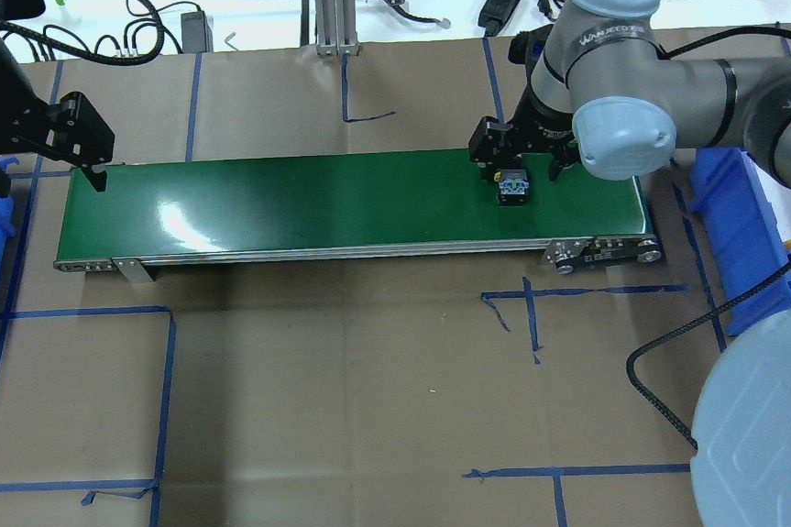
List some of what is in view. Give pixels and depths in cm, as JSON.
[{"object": "black power adapter", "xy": [197, 34], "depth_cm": 120.8}]
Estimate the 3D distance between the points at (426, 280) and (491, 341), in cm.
12.2
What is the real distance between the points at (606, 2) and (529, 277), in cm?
40.6
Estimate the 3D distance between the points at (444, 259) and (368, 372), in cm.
19.9
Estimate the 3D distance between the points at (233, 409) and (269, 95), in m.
0.524
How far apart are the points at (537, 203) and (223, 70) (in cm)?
57.4
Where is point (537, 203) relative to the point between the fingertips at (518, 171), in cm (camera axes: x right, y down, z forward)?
2.9, 4.1, 1.1
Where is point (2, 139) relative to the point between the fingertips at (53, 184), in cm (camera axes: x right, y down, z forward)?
-0.7, -2.1, -7.8
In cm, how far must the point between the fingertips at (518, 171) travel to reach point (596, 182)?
11.2
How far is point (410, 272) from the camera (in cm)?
90.0
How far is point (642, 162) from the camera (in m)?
0.546
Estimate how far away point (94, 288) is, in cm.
91.5
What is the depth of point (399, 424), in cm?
80.9
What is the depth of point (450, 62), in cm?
104.9
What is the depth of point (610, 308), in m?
0.862
